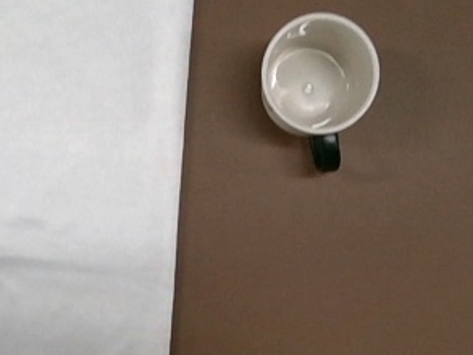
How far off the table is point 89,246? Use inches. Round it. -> 0 inches
